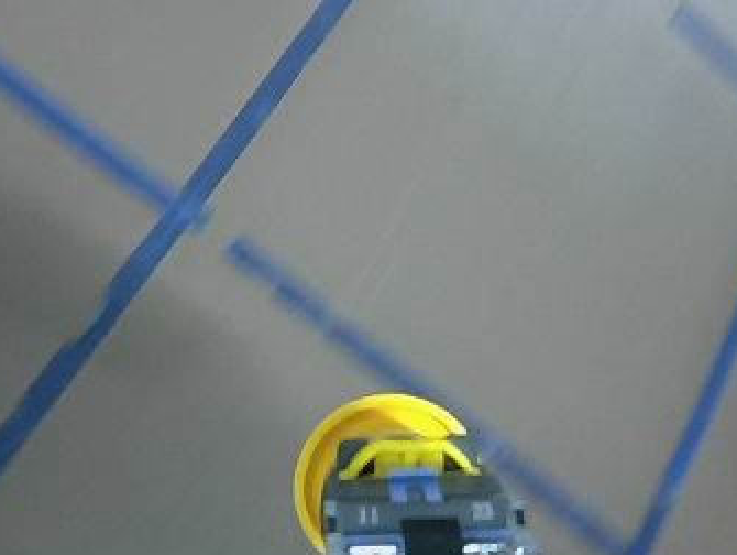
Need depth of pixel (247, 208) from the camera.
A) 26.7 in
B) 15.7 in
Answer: B
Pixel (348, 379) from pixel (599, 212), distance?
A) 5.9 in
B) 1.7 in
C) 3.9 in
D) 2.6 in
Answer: A
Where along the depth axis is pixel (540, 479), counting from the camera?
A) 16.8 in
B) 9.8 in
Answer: A
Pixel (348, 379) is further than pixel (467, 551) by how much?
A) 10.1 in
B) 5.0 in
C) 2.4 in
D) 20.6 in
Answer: A
